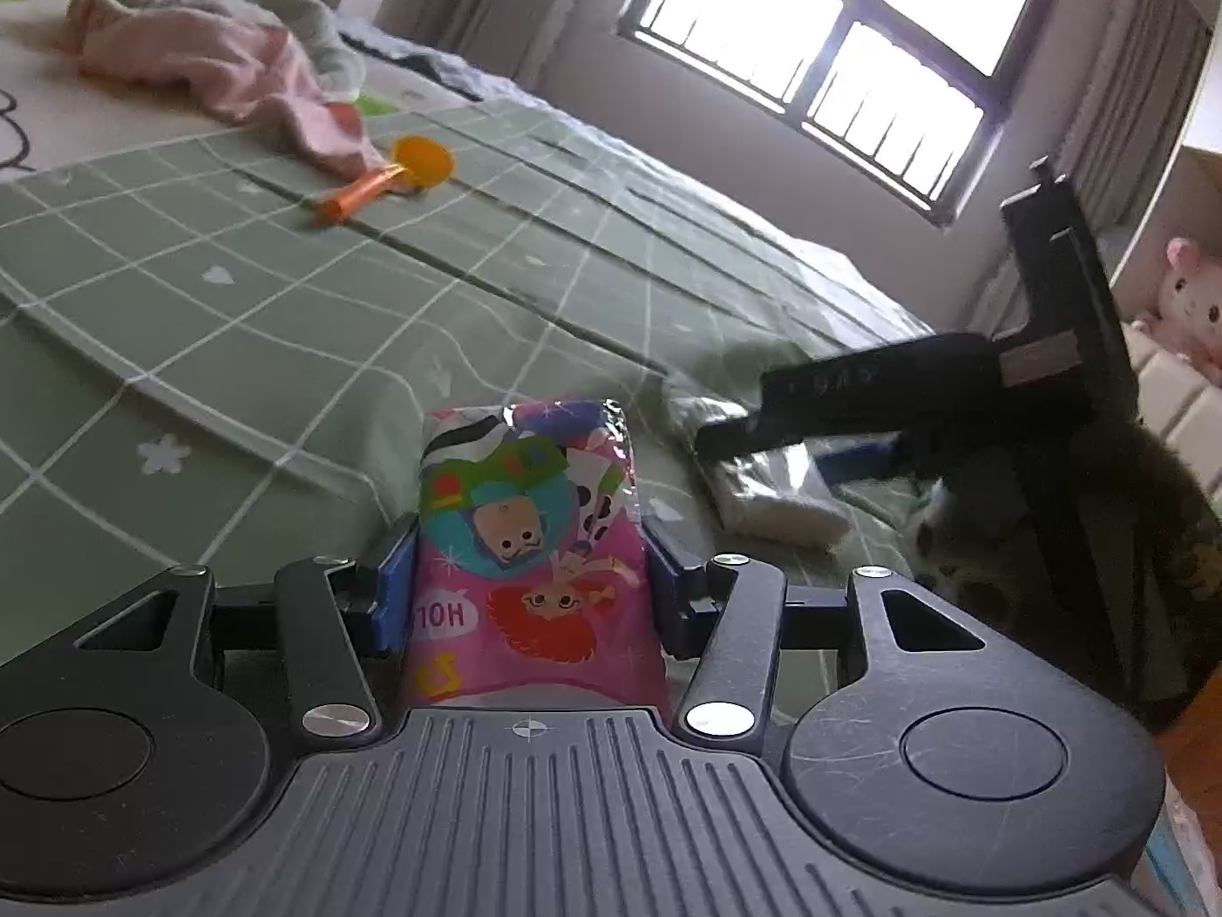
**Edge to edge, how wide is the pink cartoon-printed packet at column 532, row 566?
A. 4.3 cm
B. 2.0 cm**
A.

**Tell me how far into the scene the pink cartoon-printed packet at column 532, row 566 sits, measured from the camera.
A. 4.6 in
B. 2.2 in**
A.

